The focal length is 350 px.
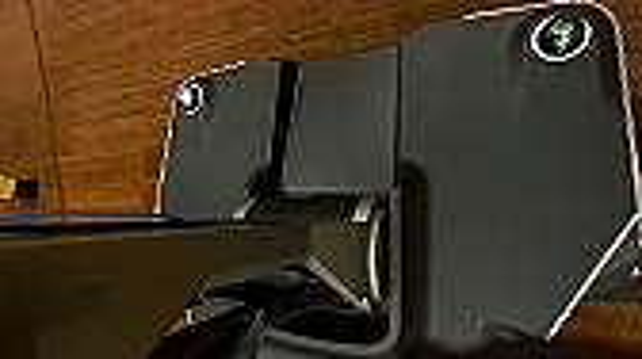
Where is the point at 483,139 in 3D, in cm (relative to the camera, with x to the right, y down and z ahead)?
(18.7, -4.5, 39.5)

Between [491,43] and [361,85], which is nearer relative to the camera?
[491,43]

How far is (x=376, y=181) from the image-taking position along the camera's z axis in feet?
1.502

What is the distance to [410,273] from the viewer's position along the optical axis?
385 millimetres

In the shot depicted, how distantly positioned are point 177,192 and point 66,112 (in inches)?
32.17

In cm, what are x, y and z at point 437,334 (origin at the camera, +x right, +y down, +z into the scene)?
(12.5, 16.6, 36.8)

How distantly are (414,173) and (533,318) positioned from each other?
0.190 metres

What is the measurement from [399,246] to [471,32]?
0.911 ft

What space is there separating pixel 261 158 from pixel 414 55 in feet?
0.840

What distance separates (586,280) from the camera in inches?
13.10

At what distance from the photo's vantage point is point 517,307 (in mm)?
352

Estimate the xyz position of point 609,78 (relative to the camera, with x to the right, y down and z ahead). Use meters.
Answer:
(0.301, -0.105, 0.358)

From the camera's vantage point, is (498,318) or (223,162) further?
(223,162)

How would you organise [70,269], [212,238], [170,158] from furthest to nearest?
[170,158], [212,238], [70,269]

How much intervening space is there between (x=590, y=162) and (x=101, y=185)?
4.189 feet

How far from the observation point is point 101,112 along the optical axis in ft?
3.478

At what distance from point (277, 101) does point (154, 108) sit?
0.587 metres

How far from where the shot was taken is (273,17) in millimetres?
771

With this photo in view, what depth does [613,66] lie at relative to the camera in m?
0.359

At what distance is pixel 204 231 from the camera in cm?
18.2

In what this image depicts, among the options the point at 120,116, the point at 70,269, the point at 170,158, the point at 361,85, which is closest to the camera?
the point at 70,269

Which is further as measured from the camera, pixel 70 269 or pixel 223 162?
pixel 223 162

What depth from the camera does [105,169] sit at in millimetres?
1114
